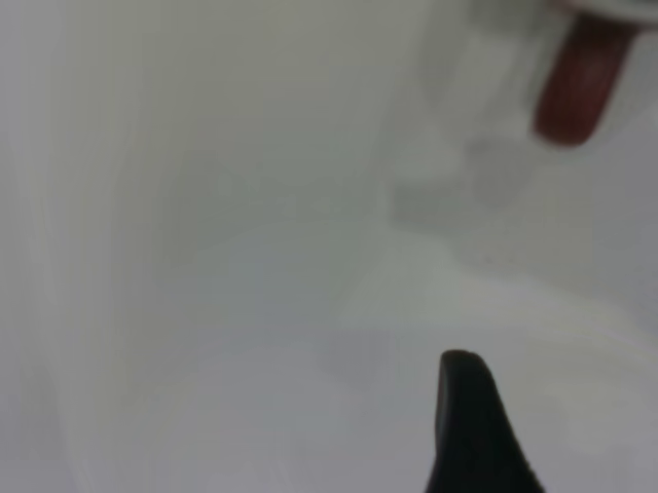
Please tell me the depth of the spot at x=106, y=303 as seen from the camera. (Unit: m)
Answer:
0.363 meters.
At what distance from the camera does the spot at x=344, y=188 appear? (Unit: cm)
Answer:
28.3 centimeters.
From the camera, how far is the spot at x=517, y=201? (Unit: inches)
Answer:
10.2 inches.
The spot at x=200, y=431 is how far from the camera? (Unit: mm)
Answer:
373 millimeters.
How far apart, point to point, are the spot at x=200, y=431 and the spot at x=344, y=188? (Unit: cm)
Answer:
18.2 centimeters.
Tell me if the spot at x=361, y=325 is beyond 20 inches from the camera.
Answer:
No.
